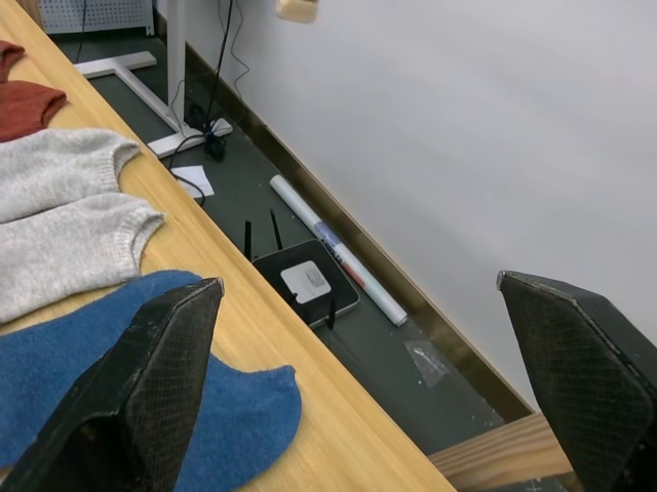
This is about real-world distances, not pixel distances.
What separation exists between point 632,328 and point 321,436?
236mm

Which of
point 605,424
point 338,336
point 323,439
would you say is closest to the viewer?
point 605,424

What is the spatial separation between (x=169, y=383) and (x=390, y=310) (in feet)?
3.510

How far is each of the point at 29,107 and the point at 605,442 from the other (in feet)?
1.514

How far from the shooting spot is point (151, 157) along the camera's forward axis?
0.378 metres

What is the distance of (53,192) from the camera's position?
12.47 inches

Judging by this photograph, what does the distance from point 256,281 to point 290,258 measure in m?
0.770

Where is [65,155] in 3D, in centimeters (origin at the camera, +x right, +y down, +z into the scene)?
(-23.0, -7.5, 34.3)

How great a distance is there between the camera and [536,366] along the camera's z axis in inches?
3.44

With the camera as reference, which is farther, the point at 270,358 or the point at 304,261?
the point at 304,261

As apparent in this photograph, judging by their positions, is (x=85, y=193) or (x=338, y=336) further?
(x=338, y=336)

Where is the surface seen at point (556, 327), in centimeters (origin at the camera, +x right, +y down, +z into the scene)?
(4.5, 1.7, 7.8)

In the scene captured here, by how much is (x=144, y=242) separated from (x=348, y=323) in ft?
2.713

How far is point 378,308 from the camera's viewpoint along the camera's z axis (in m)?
1.141

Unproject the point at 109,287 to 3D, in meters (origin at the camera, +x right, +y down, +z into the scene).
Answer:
(-0.160, 0.033, 0.287)

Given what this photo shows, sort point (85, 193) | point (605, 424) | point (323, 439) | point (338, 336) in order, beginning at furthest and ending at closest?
point (338, 336) > point (85, 193) > point (323, 439) > point (605, 424)

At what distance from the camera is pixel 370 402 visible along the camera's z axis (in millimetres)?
291

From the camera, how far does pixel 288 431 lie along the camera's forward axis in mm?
254

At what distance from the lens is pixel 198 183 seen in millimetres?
1198

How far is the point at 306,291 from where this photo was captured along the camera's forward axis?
41.39 inches

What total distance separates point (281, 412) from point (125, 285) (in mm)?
137

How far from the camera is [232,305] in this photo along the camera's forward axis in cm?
30.9

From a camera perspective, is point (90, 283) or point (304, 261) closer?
point (90, 283)
